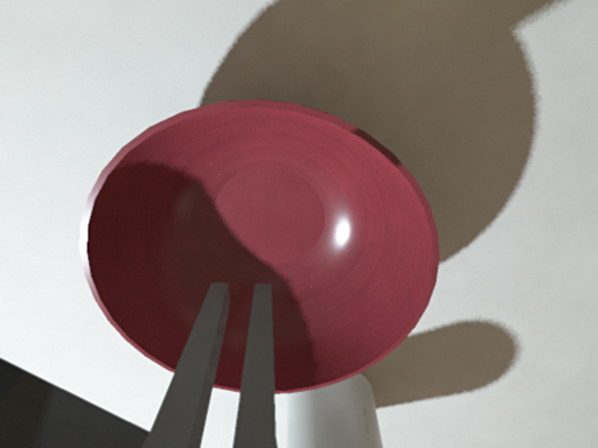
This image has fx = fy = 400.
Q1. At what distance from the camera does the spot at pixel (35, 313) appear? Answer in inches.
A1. Close to 11.9 in.

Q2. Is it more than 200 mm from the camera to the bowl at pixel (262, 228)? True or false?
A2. True

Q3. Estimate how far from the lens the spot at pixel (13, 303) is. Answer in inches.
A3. 11.7 in or so.

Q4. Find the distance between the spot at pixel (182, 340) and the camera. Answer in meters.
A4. Estimated at 0.250 m.

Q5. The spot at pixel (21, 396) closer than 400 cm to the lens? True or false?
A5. True

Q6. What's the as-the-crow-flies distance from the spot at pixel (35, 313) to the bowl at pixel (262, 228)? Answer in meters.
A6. They're about 0.192 m apart.

